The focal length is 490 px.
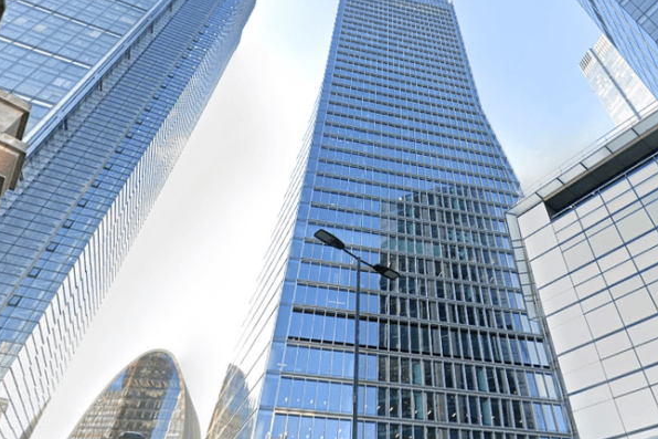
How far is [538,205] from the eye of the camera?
27.3 meters

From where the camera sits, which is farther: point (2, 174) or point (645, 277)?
point (2, 174)

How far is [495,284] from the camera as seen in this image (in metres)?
62.0

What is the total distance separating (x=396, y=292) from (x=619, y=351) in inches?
1546

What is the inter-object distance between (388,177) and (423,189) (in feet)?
17.9

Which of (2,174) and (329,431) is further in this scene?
(329,431)

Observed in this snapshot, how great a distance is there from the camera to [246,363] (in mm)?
57504

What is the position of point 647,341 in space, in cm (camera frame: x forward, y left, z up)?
(1821, -1271, -480)

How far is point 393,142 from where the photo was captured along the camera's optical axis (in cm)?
7594

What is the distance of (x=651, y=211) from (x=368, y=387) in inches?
1377

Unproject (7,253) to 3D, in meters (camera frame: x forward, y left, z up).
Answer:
(79.31, 45.33, -4.57)

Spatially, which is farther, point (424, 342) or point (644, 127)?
point (424, 342)

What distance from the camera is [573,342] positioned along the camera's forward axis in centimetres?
2115

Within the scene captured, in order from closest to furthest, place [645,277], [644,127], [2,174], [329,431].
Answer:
[645,277] → [644,127] → [2,174] → [329,431]

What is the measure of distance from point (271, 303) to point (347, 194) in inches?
708

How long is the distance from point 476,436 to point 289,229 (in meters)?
30.9

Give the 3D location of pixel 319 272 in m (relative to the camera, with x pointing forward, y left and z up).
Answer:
(56.59, 0.42, -5.79)

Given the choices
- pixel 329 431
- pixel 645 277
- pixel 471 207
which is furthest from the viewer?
pixel 471 207

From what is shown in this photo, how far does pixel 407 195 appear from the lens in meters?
68.4

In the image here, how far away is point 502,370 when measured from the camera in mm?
53696

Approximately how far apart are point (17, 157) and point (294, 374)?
28.2m

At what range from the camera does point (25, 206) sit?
8629cm

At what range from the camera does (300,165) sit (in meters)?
73.4
